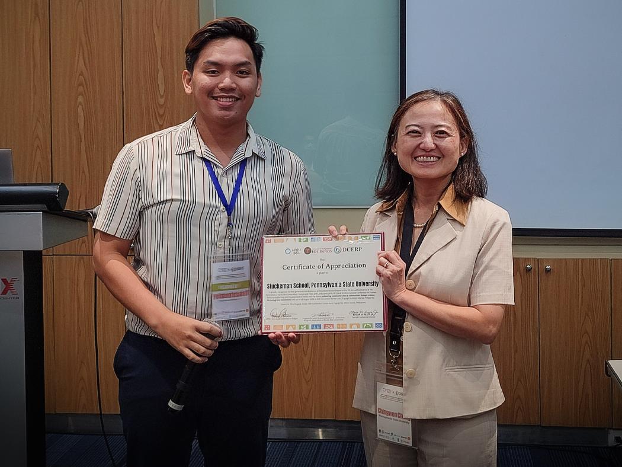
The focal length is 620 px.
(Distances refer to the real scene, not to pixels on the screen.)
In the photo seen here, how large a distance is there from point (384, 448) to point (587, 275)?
6.37 ft

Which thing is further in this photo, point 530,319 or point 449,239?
point 530,319

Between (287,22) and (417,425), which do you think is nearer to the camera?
(417,425)

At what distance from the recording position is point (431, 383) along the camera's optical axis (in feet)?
5.05

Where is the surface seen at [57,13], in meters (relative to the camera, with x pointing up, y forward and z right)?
(1.14, 3.24, -1.32)

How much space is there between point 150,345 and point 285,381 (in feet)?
5.77

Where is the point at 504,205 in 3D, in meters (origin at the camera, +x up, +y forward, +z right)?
(0.15, 3.23, 1.00)

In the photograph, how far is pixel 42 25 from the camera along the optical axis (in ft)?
10.7

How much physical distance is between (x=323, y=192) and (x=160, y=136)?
1.75m

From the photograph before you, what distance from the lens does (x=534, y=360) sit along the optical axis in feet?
10.4

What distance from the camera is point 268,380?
1.74 meters

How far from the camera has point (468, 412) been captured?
154cm

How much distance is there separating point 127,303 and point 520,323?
2.20m

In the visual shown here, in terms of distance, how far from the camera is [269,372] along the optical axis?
1737 millimetres

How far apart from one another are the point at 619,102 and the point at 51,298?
3.10m

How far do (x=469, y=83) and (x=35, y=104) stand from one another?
2264 mm

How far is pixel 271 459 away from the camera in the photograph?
3.10m

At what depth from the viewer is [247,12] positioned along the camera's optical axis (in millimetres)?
3334

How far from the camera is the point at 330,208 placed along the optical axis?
338 cm

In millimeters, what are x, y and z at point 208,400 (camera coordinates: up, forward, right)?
(-436, 1632, -269)
